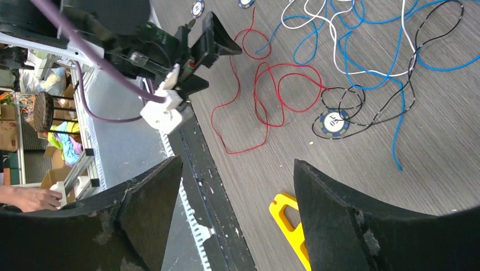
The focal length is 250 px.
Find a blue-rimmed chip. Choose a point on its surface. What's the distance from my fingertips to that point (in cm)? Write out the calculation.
Where the fingertips would meet: at (236, 163), depth ≈ 14.9 cm
Blue-rimmed chip: at (334, 126), depth ≈ 33.5 cm
Ahead = object depth - fingertip depth = 33.5 - 14.9 = 18.6 cm
Right of the fingertips ≈ 13.0 cm
Down from the fingertips ≈ -3.0 cm
Distance = √(ahead² + right² + down²) = √(18.6² + 13.0² + (-3.0)²) = 22.9 cm
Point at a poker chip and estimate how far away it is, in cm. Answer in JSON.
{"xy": [198, 11], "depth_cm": 52.7}
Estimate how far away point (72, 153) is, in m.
2.434
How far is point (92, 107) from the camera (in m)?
0.868
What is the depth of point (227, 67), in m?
0.468
